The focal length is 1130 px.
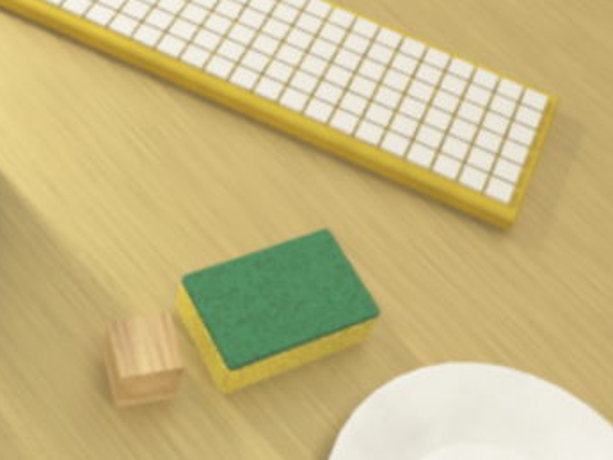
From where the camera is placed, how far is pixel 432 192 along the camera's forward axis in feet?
2.540

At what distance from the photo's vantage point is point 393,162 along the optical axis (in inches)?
30.39

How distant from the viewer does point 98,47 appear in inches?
31.18

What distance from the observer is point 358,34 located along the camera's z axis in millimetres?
836

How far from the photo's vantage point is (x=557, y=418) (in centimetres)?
67.9

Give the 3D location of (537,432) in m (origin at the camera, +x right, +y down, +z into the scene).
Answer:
(0.134, 0.118, 0.678)

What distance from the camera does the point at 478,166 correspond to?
78.2cm

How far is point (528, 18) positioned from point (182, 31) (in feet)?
0.940

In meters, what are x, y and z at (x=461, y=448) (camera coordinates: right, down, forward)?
(0.088, 0.126, 0.668)

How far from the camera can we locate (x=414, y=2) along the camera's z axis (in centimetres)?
89.3

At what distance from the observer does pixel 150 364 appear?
0.619 metres
